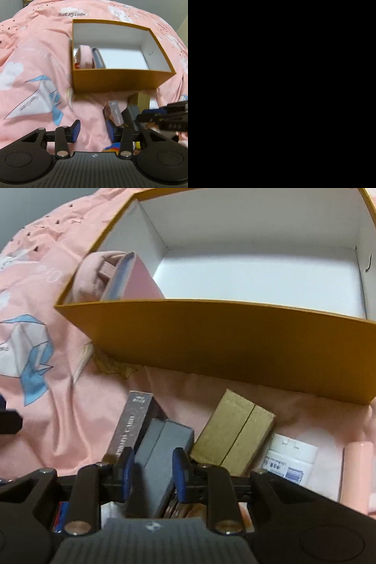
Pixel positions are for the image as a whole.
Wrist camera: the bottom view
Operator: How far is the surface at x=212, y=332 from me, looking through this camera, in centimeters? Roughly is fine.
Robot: approximately 18 centimeters
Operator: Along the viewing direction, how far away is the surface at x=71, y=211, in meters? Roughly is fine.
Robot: approximately 0.48 meters
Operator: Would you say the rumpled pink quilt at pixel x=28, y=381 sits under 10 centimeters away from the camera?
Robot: no
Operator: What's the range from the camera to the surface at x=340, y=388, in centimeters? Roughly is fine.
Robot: approximately 19 centimeters
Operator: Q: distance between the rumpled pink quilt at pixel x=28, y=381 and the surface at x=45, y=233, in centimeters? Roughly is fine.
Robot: approximately 42 centimeters
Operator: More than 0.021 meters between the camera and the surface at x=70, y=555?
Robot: yes
